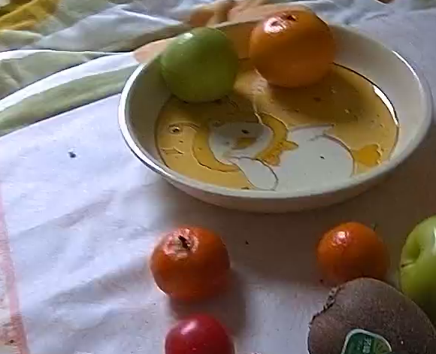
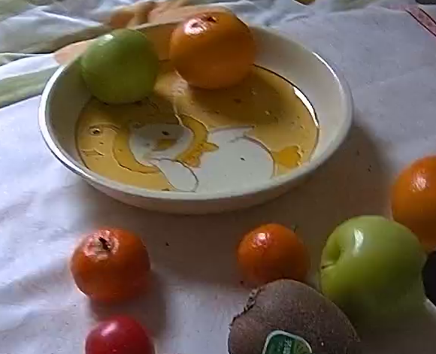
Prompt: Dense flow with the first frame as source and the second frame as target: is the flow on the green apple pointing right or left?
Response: Left

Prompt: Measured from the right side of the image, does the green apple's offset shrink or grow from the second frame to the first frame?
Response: Shrink

